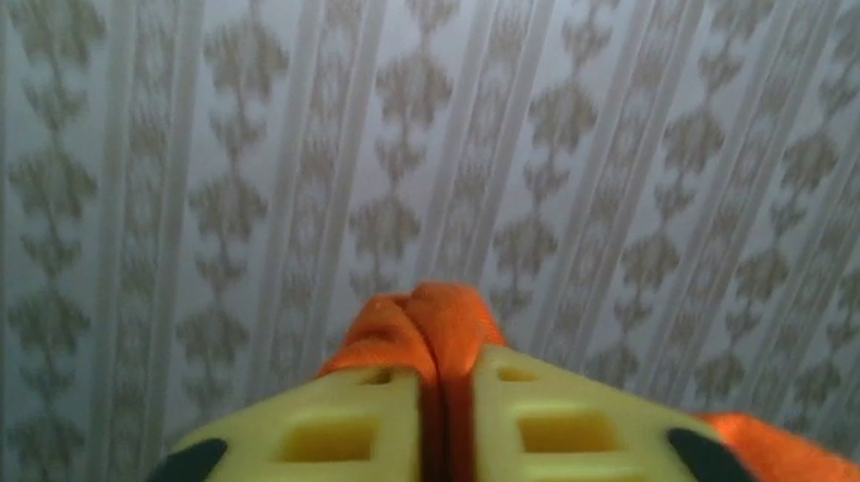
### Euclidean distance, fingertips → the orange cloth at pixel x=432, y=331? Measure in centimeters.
about 1 cm

